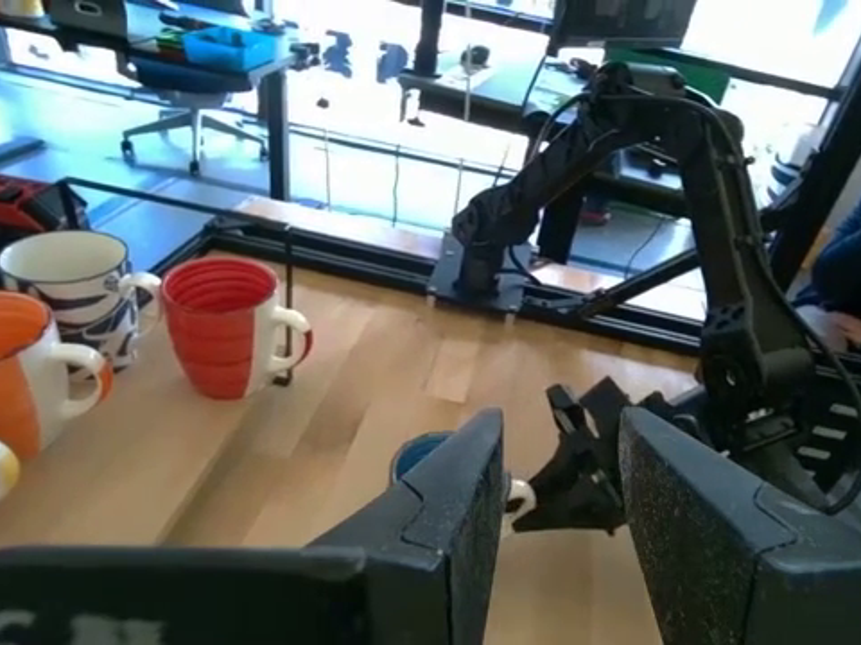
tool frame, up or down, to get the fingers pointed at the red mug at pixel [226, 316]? down
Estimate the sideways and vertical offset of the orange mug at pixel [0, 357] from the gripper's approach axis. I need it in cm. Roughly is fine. left: 33 / down: 9
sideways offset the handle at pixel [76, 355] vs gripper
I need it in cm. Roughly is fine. left: 31
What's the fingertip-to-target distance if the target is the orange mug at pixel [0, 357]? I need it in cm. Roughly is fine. 41
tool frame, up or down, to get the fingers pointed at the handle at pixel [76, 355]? down
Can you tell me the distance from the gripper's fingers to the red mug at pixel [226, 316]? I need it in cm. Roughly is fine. 41
